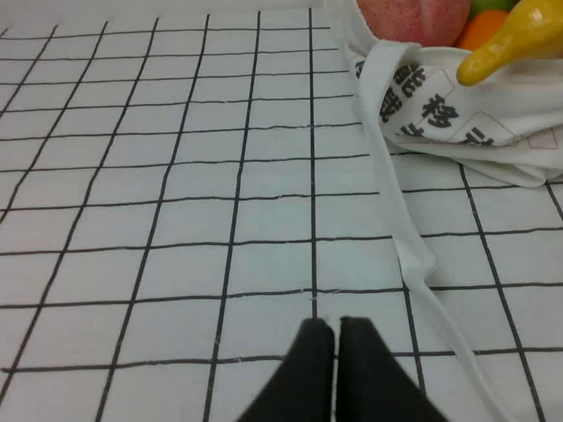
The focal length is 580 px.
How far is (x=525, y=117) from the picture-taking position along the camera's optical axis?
313mm

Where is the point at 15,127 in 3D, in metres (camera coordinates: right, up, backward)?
(-0.195, 0.061, -0.447)

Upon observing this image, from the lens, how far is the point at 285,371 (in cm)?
9.2

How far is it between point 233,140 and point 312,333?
0.317m

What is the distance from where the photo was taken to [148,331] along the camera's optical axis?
11.57 inches

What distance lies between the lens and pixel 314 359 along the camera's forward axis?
0.313ft

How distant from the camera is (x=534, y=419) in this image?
240 millimetres

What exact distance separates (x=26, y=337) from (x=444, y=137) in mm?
246

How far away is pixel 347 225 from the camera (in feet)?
1.107

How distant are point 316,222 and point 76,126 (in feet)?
0.685

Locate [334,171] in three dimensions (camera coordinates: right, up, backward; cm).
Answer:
(3.5, 2.6, -37.7)

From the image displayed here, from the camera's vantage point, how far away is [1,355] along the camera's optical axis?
293mm

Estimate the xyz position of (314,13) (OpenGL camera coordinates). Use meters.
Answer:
(0.032, 0.189, -0.560)

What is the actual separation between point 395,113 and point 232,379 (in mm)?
177

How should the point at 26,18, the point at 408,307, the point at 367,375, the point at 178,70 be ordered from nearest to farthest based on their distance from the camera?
the point at 367,375 < the point at 408,307 < the point at 178,70 < the point at 26,18

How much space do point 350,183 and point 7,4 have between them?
399 millimetres

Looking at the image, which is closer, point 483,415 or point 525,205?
point 483,415

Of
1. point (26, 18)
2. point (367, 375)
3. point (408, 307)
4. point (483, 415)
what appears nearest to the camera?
point (367, 375)

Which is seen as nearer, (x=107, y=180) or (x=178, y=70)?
(x=107, y=180)

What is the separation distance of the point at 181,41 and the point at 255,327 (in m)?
0.331

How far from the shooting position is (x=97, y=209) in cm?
36.8

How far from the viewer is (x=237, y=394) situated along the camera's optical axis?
0.263 metres

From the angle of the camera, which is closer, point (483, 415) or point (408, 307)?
point (483, 415)
